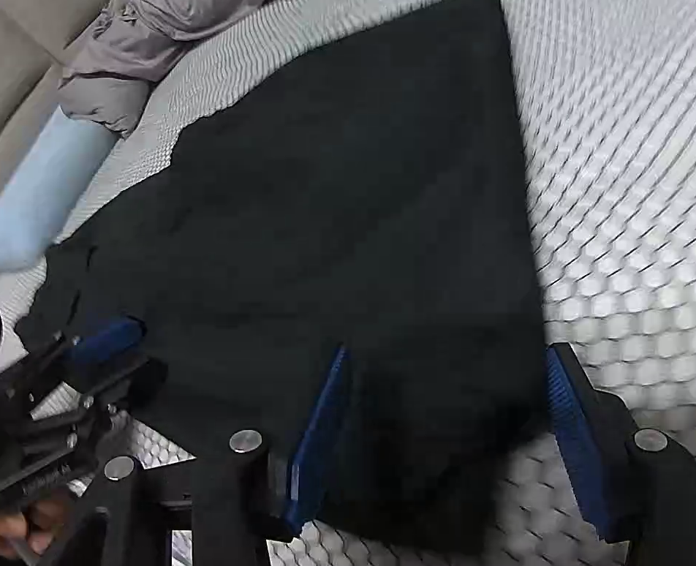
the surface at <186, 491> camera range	2.9 inches
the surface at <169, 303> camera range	10.0 inches
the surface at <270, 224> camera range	8.9 inches
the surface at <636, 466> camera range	2.4 inches
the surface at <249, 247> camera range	9.0 inches
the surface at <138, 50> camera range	30.3 inches
